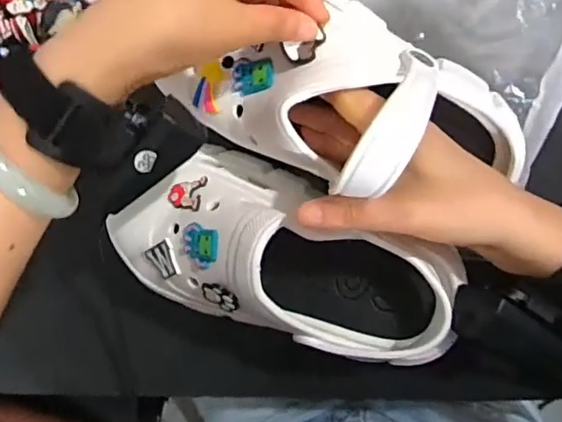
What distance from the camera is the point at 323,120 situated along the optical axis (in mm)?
352

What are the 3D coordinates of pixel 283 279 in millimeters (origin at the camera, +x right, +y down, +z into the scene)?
(2, 45, 362)

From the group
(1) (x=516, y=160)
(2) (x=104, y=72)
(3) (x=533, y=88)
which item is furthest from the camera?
(3) (x=533, y=88)

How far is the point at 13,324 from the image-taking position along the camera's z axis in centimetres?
46.8

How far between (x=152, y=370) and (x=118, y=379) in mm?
28

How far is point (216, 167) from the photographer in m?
0.369

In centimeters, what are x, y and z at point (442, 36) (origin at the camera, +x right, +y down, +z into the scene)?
(11.4, -12.3, 38.8)

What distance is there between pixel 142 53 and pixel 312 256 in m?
0.176

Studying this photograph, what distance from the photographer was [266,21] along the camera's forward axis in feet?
0.927

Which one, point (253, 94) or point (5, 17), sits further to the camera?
point (5, 17)

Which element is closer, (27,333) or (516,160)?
(516,160)

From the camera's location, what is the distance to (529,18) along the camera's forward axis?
1.125 feet

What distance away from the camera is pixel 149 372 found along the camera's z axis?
17.72 inches

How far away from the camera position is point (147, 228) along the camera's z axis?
36.1 cm

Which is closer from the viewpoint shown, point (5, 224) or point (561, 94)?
point (5, 224)

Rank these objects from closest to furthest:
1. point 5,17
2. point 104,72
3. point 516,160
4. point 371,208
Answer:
1. point 104,72
2. point 371,208
3. point 516,160
4. point 5,17

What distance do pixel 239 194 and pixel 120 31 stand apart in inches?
5.09

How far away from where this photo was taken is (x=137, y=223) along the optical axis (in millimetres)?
365

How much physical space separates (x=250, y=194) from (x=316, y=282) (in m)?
0.073

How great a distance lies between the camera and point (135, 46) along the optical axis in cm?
24.7

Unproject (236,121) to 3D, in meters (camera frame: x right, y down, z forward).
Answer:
(-0.028, -0.056, 0.340)

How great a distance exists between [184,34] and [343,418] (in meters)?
0.431
